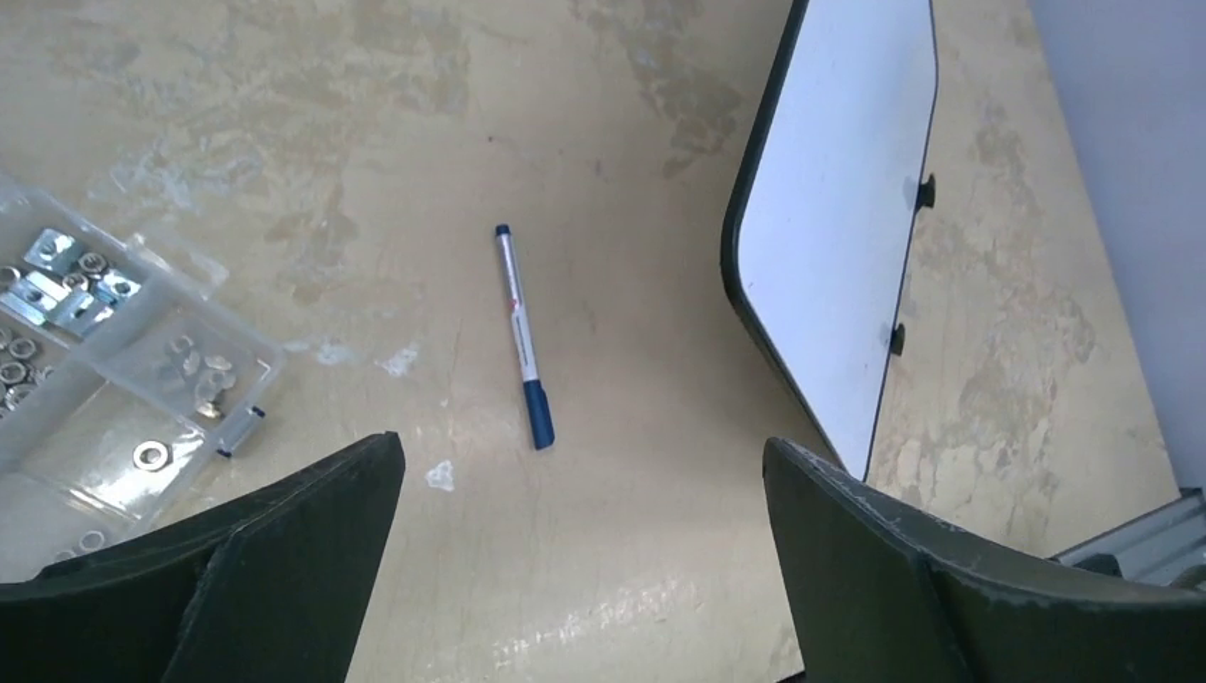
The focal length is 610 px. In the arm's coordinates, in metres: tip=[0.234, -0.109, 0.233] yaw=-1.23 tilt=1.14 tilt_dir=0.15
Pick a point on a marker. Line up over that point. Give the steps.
Marker: at (534, 392)
Where the gripper would land: (438, 482)
Offset right in the picture: about 0.051 m
Offset up in the picture: about 0.055 m
Picture right, in the arm's axes = (cos(yaw), sin(yaw)) = (cos(-1.23), sin(-1.23)) = (0.334, -0.942)
Picture up, in the arm's axes = (-sin(yaw), cos(yaw)) = (0.942, 0.334)
Move = offset right * picture right + offset up * picture up = 0.051 * (0.334, -0.942) + 0.055 * (0.942, 0.334) = (0.069, -0.030) m
Goal = tip + move = (0.234, -0.109) + (0.069, -0.030) = (0.303, -0.139) m
Distance to move = sqrt(0.069^2 + (-0.030)^2) = 0.075 m
Lined up to begin with (within 0.02 m)? 0.075 >= 0.02, so no
